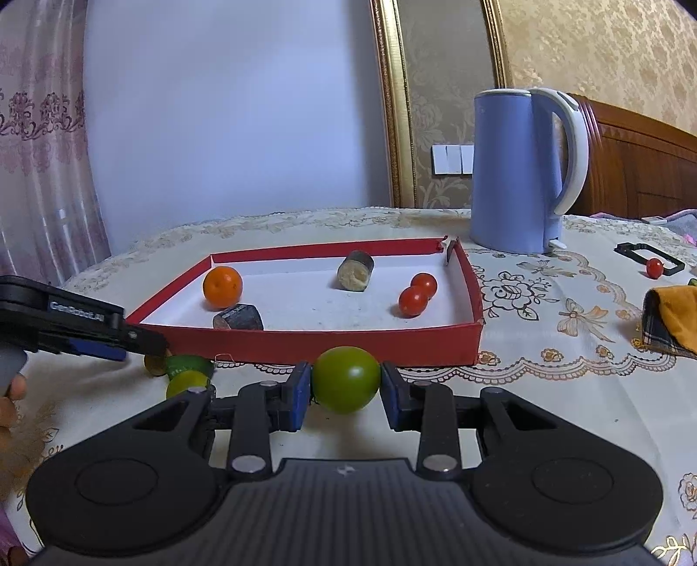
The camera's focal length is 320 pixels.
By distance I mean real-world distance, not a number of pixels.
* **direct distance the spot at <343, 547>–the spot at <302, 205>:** 1.11 m
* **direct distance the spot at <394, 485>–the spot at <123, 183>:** 1.46 m
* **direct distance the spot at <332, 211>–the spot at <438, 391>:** 0.70 m
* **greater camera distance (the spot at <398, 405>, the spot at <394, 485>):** the spot at <398, 405>
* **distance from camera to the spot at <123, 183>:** 1.07 m
